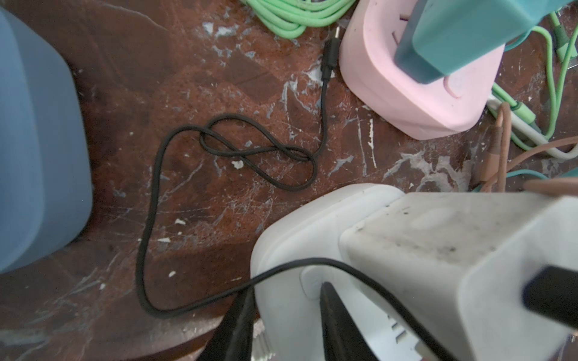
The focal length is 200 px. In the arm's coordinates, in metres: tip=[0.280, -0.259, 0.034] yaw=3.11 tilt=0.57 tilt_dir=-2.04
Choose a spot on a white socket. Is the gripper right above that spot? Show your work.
White socket: at (281, 238)
Spot straight below the gripper: (285, 296)
Gap right in the picture ≈ -0.002 m
Gap up in the picture ≈ 0.025 m
Picture right, in the arm's axes = (cos(yaw), sin(yaw)) = (cos(3.11), sin(3.11)) = (-1.000, 0.032)
Picture up, in the arm's axes = (-sin(yaw), cos(yaw)) = (-0.032, -1.000)
Move = gap right * picture right + gap up * picture up = -0.002 * (-1.000, 0.032) + 0.025 * (-0.032, -1.000) = (0.001, -0.025) m
Goal = tip + move = (0.280, -0.259) + (0.001, -0.025) = (0.281, -0.284) m
Length of the move = sqrt(0.001^2 + (-0.025)^2) = 0.025 m
Lined up (within 0.02 m)? 0.025 >= 0.02, so no
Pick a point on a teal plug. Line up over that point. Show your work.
Teal plug: at (469, 31)
Spot straight below the gripper: (285, 296)
Gap right in the picture ≈ 0.065 m
Gap up in the picture ≈ 0.104 m
Picture right, in the arm's axes = (cos(yaw), sin(yaw)) = (cos(3.11), sin(3.11)) = (-1.000, 0.032)
Picture up, in the arm's axes = (-sin(yaw), cos(yaw)) = (-0.032, -1.000)
Move = gap right * picture right + gap up * picture up = 0.065 * (-1.000, 0.032) + 0.104 * (-0.032, -1.000) = (-0.068, -0.102) m
Goal = tip + move = (0.280, -0.259) + (-0.068, -0.102) = (0.212, -0.361) m
Length of the move = sqrt((-0.068)^2 + (-0.102)^2) = 0.123 m
Lined up to begin with (within 0.02 m)? 0.123 >= 0.02, so no
